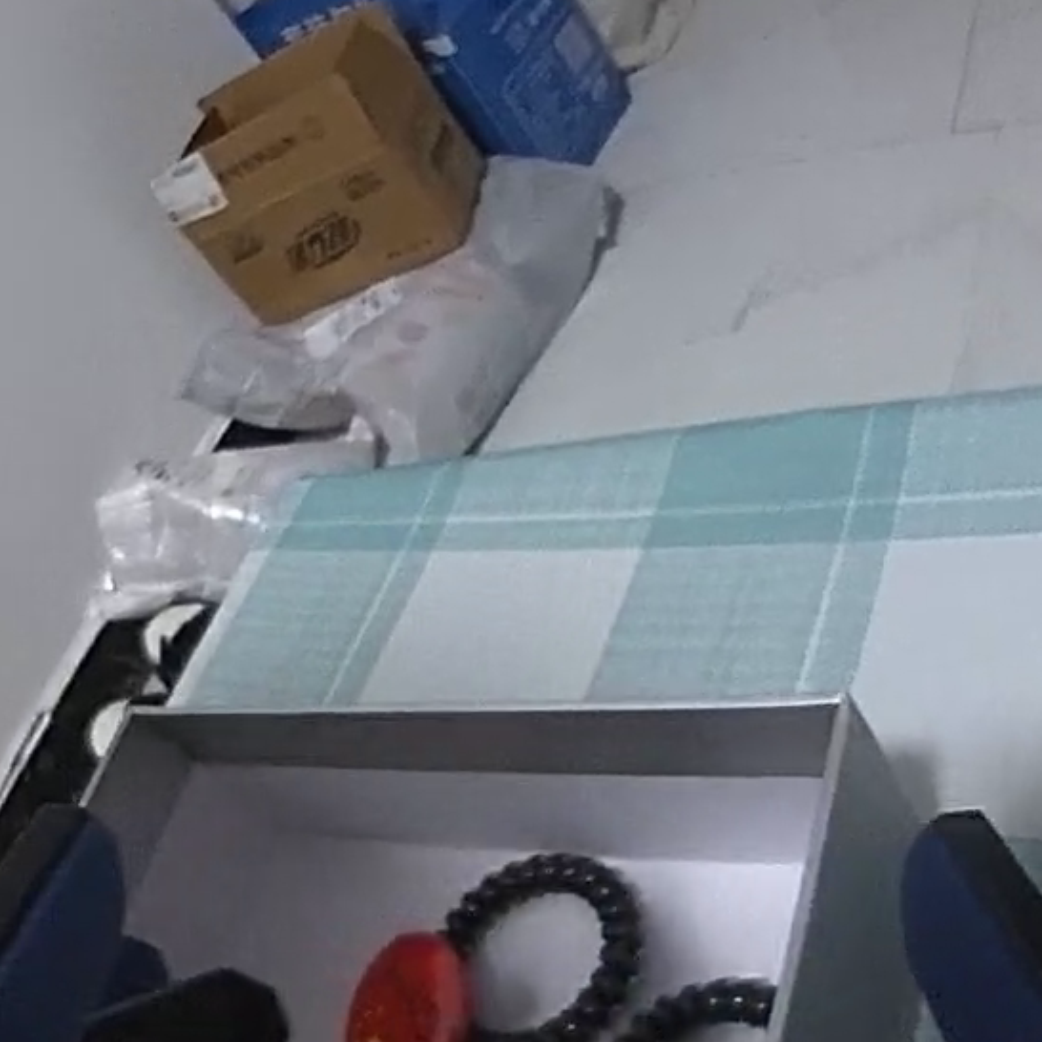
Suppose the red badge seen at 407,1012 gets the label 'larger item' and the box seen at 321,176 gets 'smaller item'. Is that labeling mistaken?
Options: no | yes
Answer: yes
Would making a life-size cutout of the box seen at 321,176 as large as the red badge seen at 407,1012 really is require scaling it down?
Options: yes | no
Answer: yes
